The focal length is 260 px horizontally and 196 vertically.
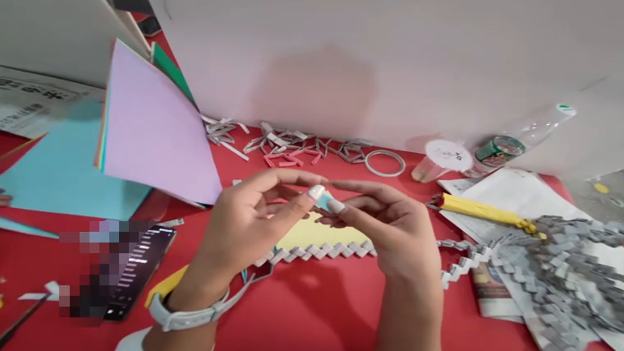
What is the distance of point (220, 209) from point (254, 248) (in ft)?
0.148

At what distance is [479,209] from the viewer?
1.538 ft

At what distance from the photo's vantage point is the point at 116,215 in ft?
1.353

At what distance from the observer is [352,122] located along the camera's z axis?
0.521 m

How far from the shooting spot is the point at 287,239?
0.437 m

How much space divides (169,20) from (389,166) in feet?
1.573

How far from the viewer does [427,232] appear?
206 millimetres

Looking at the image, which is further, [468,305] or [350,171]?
[350,171]

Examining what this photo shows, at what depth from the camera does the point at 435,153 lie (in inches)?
18.07

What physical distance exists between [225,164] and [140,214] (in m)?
0.176

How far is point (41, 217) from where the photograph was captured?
0.381m

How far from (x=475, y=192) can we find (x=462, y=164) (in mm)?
118

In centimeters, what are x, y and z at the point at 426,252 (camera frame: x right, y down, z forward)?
(9.1, 8.1, 19.7)

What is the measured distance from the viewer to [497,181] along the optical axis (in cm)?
54.2

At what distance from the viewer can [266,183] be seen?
19.8 cm

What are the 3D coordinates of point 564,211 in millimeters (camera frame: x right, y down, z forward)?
(544, 104, 531)

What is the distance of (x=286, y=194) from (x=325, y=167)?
0.298 m

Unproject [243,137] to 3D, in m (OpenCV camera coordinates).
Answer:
(-0.144, -0.106, 0.554)

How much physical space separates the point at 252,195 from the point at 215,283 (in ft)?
0.293
